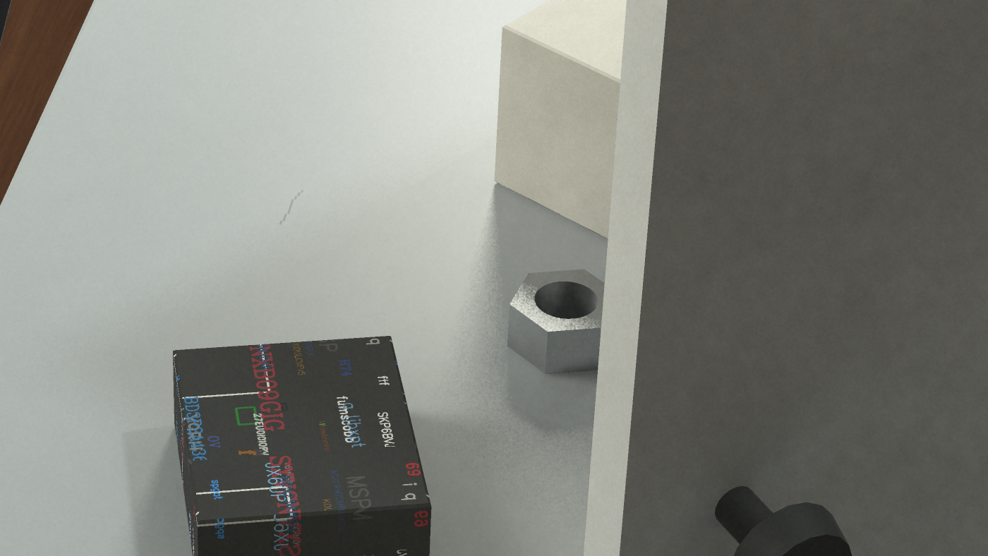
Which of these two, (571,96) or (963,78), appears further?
(571,96)

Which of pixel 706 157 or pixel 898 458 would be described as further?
pixel 898 458

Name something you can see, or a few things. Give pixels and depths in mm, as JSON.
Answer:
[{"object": "box", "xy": [299, 451], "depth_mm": 909}]

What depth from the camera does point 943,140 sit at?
2.134 feet

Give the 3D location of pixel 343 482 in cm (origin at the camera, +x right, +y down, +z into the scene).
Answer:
(-4.3, 5.9, 89.8)

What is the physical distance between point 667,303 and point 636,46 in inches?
2.32

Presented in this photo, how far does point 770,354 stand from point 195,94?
1.625ft

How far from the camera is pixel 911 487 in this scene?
27.91 inches

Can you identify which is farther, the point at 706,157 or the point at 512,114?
the point at 512,114

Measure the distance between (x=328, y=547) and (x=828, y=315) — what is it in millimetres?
270

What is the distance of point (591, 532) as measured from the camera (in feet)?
2.231

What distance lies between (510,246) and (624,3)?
0.301 ft

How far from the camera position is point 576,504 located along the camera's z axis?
94.1cm

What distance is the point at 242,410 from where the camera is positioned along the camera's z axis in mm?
923

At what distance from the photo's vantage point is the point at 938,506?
718 mm

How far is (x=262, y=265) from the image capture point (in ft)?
3.396

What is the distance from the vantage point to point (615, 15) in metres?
1.052

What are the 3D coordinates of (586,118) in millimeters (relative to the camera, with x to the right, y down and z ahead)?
(31, -53, 1037)
